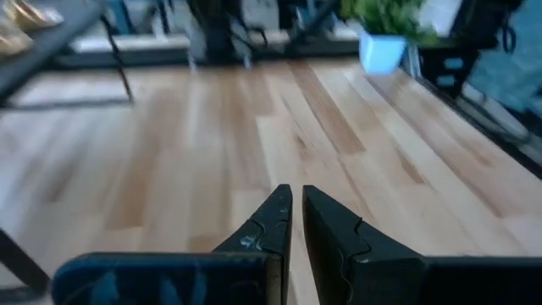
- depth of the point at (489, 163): 34.1 cm
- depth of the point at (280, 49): 56.6 cm
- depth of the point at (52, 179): 30.8 cm
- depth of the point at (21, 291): 21.5 cm
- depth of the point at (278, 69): 54.1 cm
